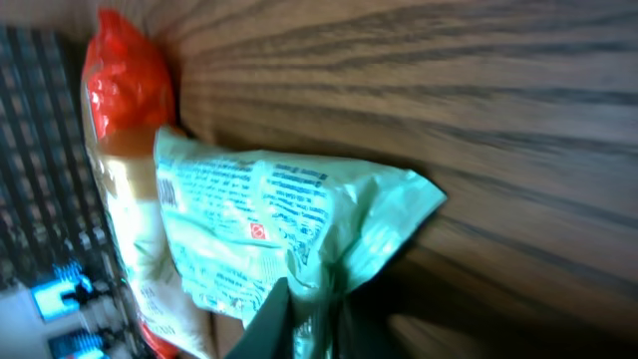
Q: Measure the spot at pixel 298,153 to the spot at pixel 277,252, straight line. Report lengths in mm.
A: 33 mm
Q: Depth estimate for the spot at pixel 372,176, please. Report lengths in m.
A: 0.074 m
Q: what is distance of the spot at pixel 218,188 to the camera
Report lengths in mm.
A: 106 mm
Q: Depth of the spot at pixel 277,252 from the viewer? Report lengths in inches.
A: 3.8 in
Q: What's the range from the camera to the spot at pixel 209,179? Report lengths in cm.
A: 10.9 cm
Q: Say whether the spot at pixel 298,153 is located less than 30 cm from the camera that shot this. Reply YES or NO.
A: YES
